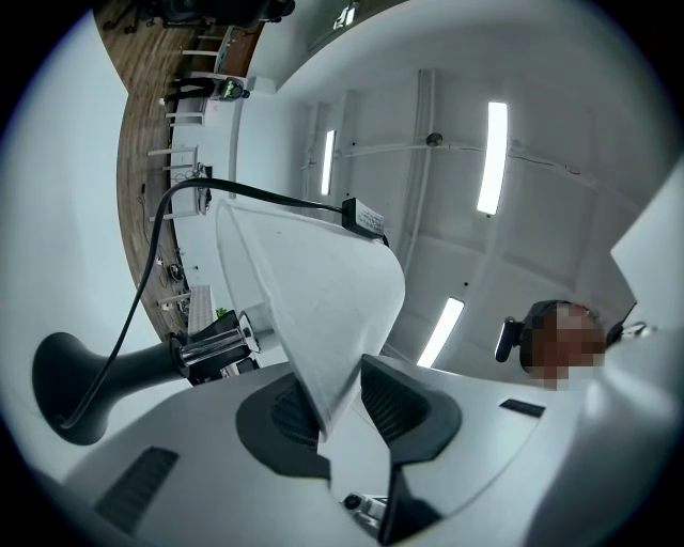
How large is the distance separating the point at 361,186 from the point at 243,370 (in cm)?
410.1

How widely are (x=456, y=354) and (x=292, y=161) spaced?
218.32 inches

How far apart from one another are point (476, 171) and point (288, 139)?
401.6 cm

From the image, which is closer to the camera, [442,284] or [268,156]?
[442,284]

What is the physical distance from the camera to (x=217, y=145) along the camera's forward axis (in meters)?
2.362

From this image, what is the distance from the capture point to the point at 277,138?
2.992m

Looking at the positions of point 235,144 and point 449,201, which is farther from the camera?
point 235,144

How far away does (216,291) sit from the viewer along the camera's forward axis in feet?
11.170

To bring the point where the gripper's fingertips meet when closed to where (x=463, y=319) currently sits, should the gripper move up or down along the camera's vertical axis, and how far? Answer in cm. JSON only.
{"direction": "down", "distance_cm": 71.0}

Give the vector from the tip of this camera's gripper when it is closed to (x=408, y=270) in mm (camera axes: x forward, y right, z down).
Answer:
(2685, 1134, -116)

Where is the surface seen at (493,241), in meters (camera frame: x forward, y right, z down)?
(1.780, 2.083, -0.458)

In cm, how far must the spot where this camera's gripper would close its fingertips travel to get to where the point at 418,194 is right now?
282.6

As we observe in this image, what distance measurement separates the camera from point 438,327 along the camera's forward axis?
181.7 centimetres

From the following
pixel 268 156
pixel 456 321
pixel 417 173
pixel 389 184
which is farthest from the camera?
pixel 268 156

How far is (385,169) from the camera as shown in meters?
2.561

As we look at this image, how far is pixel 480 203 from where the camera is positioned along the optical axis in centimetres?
122.9

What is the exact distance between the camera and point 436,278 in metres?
2.485

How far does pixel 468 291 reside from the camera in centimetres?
216.5

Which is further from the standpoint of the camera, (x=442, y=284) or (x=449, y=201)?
(x=442, y=284)

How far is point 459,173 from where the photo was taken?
1.847 m

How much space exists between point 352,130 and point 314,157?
1085 millimetres

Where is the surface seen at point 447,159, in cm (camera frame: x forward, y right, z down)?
(188.9, 153.6, -173.6)

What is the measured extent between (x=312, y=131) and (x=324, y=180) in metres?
1.834

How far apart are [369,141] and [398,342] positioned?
13.628 feet

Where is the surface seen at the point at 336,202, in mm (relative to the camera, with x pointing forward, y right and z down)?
(3376, -206, -1590)

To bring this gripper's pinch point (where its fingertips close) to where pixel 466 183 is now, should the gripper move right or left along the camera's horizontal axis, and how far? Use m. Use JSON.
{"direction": "right", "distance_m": 1.737}

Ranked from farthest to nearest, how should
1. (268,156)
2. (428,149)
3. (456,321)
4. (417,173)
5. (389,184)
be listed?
(268,156) > (389,184) > (417,173) > (428,149) > (456,321)
